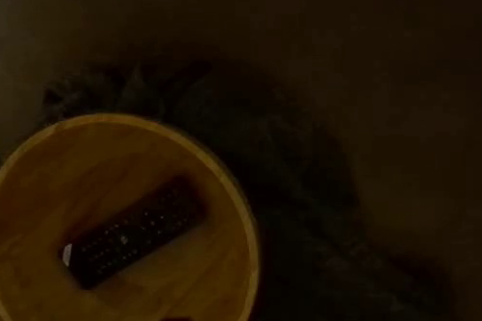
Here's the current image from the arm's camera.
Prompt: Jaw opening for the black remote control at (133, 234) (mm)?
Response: It's about 57 millimetres across.

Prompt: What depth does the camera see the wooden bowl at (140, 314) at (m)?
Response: Roughly 0.801 metres from the viewpoint.

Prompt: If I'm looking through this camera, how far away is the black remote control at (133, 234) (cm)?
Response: Close to 77.8 centimetres.

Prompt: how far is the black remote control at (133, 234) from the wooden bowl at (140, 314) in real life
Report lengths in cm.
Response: Approximately 9.3 centimetres.

